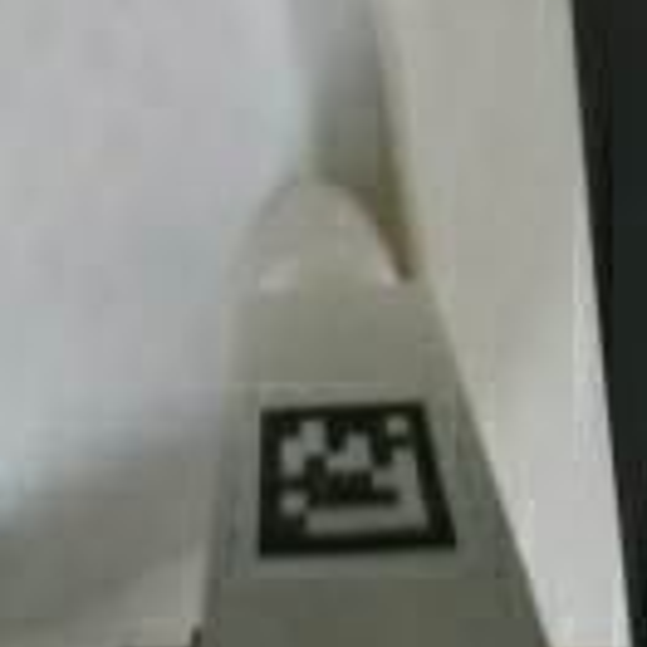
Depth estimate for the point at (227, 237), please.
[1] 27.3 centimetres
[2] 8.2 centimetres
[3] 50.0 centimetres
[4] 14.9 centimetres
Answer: 4
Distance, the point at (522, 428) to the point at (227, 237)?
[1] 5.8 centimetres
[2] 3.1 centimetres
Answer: 1
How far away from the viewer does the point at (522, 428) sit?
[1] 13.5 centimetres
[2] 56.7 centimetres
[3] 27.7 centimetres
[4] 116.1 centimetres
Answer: 1
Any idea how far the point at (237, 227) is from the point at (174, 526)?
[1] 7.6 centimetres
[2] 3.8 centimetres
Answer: 2
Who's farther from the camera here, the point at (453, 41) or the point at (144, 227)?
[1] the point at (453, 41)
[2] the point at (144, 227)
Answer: 2
